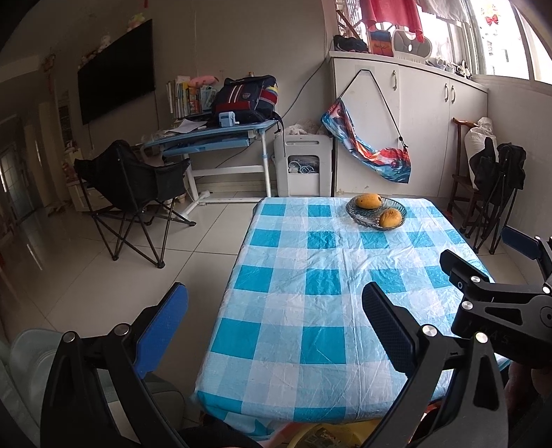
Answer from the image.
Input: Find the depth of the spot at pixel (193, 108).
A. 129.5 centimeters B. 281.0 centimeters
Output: A. 129.5 centimeters
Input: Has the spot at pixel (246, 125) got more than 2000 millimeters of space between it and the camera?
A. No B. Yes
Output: A. No
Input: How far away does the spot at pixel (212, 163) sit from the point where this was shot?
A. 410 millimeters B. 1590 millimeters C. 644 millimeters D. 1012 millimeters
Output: B. 1590 millimeters
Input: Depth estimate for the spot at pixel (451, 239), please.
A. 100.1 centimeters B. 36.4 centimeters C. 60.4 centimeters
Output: B. 36.4 centimeters
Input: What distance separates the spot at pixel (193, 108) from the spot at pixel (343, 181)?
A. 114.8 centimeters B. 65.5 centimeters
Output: A. 114.8 centimeters
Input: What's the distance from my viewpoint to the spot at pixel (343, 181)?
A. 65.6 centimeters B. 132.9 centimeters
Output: B. 132.9 centimeters
